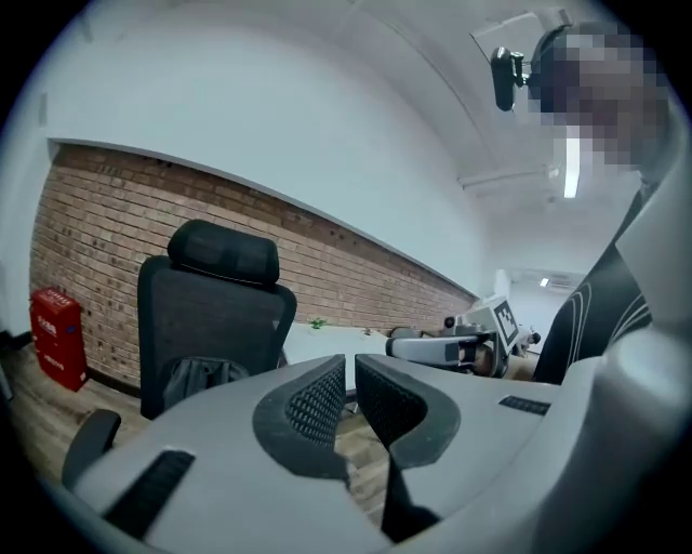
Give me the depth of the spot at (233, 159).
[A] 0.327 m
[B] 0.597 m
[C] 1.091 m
B
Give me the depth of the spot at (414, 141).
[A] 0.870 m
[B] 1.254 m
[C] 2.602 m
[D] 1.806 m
B
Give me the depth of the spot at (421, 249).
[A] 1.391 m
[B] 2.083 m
A
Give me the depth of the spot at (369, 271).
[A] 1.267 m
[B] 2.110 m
A
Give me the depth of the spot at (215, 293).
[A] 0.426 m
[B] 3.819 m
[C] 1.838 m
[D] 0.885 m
A
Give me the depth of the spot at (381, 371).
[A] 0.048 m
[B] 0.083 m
B
